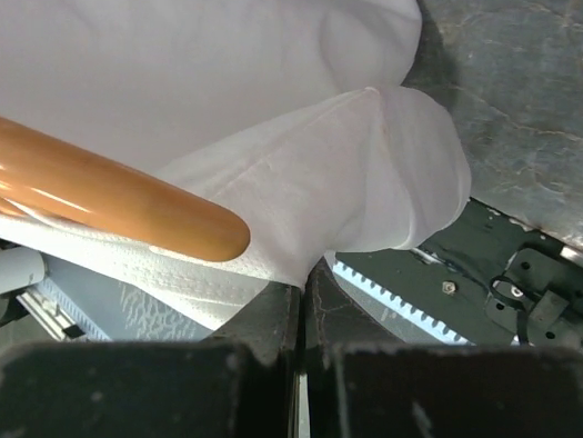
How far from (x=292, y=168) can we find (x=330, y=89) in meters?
0.143

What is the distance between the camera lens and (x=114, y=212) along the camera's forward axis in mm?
71

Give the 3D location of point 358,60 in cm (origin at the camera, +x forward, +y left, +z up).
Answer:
(28.7, -4.5, 10.6)

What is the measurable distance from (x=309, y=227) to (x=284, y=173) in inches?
0.76

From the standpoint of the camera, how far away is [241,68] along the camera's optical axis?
234 millimetres

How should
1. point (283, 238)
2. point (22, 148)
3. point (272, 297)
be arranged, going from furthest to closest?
point (283, 238)
point (272, 297)
point (22, 148)

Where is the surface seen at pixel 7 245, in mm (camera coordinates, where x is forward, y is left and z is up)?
(784, 504, -46)

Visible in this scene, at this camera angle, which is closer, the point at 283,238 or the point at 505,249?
the point at 283,238

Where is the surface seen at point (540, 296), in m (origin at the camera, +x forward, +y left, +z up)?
(0.321, -0.190, -0.059)

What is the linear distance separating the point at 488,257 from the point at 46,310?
0.797 metres

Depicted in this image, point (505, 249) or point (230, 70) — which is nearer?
point (230, 70)

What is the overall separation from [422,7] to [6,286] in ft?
2.505

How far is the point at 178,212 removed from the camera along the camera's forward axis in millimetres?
74

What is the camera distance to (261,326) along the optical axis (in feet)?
0.278

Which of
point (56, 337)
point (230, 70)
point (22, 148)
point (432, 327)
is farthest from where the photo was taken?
point (56, 337)

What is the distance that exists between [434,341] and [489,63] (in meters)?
0.240

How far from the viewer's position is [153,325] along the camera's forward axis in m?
0.633

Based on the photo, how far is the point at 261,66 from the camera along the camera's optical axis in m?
0.241

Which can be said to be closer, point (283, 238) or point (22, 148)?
point (22, 148)

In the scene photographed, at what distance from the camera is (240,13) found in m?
0.235

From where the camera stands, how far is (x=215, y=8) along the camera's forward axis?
22.8 cm

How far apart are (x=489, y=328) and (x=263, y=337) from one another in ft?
1.081

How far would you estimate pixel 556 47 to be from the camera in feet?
0.950
